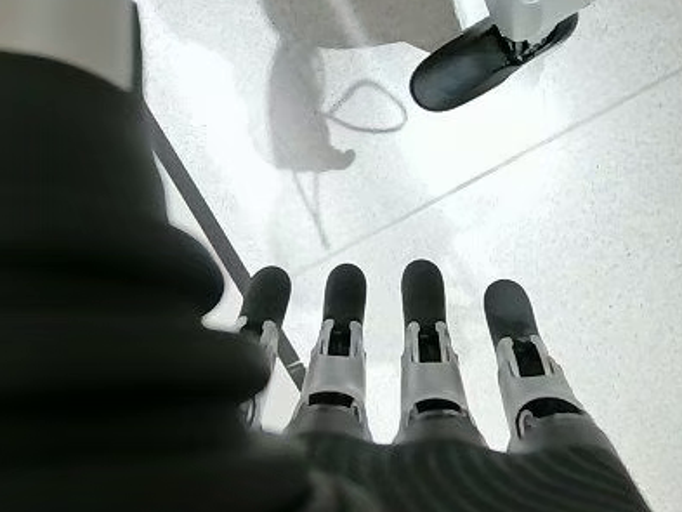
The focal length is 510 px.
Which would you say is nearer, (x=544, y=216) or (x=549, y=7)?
(x=549, y=7)

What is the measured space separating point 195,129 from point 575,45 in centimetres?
37.0

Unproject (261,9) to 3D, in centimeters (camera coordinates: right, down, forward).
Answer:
(-7.7, -23.6, 47.9)

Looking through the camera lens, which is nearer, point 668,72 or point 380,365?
point 668,72

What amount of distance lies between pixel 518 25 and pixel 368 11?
0.691ft

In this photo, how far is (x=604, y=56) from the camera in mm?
443

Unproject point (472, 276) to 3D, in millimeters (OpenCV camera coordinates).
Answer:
(130, 20, 510)

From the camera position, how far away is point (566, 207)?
18.90 inches

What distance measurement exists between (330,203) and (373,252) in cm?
6.6

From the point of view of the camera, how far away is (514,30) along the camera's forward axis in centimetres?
30.4

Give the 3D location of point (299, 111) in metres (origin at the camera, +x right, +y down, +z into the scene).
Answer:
(-0.041, -0.142, 0.498)

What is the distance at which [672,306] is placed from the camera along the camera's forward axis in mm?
485

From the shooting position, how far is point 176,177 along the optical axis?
1.740 ft

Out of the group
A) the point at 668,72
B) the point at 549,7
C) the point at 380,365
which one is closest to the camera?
the point at 549,7

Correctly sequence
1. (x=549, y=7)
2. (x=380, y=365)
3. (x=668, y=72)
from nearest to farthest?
1. (x=549, y=7)
2. (x=668, y=72)
3. (x=380, y=365)

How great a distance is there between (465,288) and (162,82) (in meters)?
0.368

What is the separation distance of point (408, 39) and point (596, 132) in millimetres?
193

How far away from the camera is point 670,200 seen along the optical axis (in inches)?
18.25

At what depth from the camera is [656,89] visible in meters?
0.443

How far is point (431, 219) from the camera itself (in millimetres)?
504

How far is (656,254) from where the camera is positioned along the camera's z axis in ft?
1.565

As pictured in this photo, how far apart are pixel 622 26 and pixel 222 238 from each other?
0.428m
